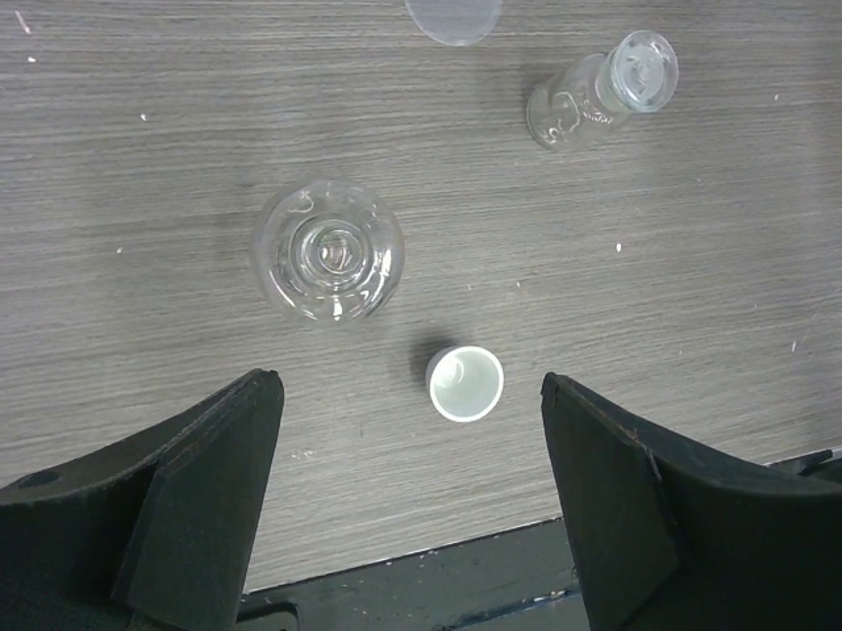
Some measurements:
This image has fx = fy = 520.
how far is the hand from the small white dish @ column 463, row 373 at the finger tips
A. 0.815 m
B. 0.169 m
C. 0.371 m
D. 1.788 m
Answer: B.
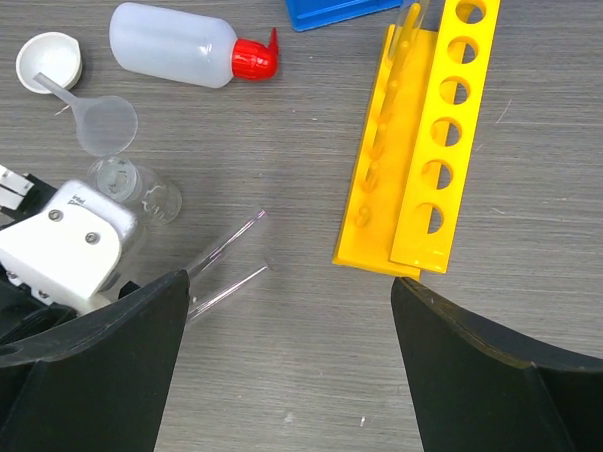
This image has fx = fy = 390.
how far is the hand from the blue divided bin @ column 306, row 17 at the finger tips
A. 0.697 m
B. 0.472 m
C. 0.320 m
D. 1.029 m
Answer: C.
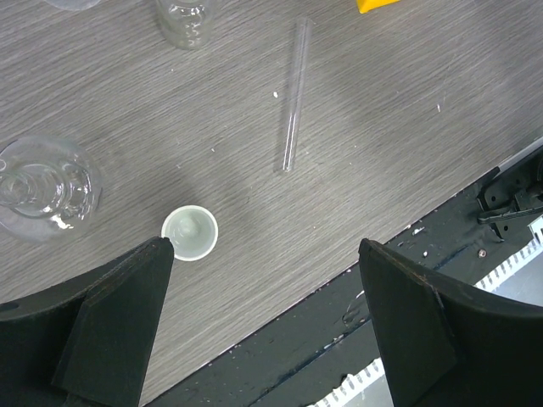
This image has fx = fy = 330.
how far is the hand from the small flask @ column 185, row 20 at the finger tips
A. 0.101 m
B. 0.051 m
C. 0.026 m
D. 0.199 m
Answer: D.
